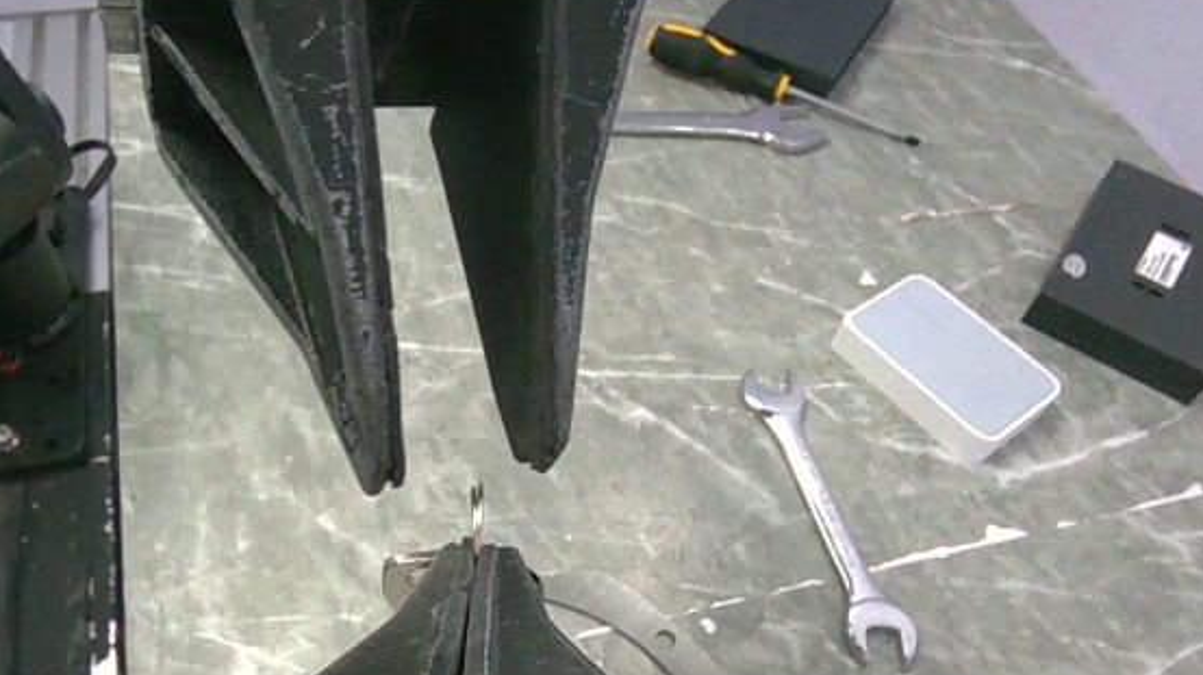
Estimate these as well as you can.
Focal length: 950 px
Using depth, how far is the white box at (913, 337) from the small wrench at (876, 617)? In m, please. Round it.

0.17

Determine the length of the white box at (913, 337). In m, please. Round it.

0.10

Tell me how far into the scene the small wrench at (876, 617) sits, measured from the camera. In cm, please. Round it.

43

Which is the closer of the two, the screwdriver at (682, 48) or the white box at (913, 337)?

white box

